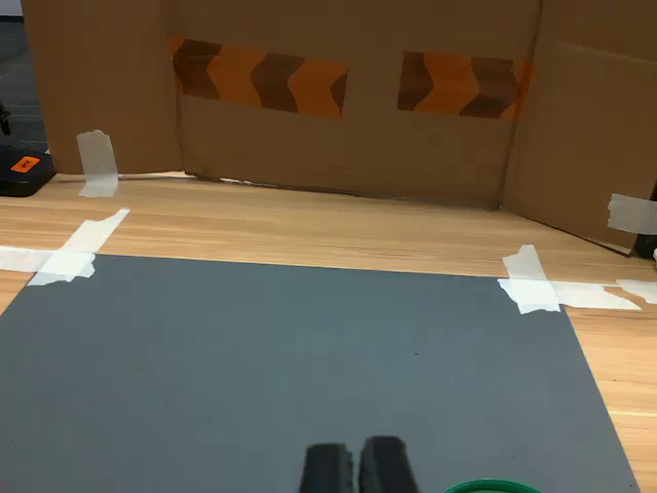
Not the pixel distance, the real one: how far is the spot at (503, 256) from the cardboard wall at pixel (349, 92)?
[a] 20.0 centimeters
[b] 29.1 centimeters
a

camera to the cardboard wall at pixel (349, 92) distance pls
[a] 56.7 centimeters
[b] 30.0 centimeters
[c] 202.4 centimeters
[d] 107.1 centimeters
a

how far away is the spot at (301, 257) from the spot at (611, 206)
[a] 26.5 centimeters
[b] 51.9 centimeters
a

